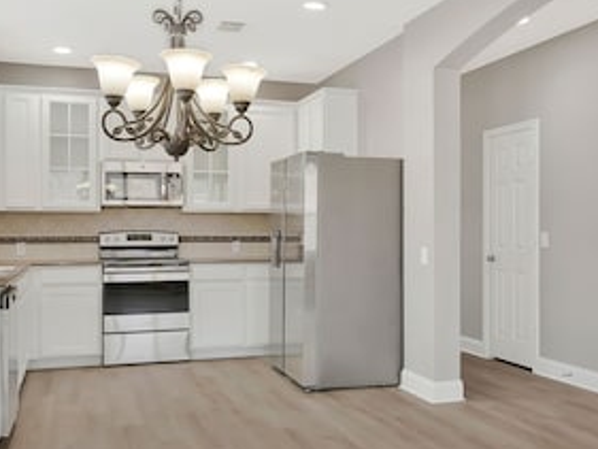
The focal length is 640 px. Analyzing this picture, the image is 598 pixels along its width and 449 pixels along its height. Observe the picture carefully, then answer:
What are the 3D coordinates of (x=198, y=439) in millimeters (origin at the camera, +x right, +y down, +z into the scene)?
(-587, 1248, 3675)

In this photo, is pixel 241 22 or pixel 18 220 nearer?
pixel 241 22

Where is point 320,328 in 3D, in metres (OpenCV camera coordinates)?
(0.15, 0.79, 4.83)

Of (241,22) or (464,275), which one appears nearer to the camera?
(241,22)

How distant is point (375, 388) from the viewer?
4.92 metres

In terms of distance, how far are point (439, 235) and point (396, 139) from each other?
0.99 metres

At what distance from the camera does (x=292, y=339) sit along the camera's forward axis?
17.0 ft

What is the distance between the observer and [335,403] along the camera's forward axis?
4.49 m

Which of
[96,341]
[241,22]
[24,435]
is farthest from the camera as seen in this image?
[96,341]

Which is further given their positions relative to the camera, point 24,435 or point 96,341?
point 96,341

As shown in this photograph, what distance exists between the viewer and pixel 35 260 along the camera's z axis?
231 inches

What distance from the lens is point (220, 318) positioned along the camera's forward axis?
232 inches

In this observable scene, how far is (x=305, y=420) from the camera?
4076mm

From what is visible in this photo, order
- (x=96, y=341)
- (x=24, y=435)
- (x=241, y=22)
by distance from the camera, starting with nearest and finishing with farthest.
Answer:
(x=24, y=435) → (x=241, y=22) → (x=96, y=341)

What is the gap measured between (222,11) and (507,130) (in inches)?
111

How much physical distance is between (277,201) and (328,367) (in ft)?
4.98

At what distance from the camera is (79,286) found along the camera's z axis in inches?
216

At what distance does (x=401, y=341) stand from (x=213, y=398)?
1526mm

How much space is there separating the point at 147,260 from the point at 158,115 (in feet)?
11.0

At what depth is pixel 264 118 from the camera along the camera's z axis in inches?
250

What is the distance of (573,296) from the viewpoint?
5.10m

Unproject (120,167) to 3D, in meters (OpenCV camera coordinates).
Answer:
(-1.68, -0.54, 5.92)

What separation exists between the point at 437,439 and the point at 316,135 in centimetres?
312
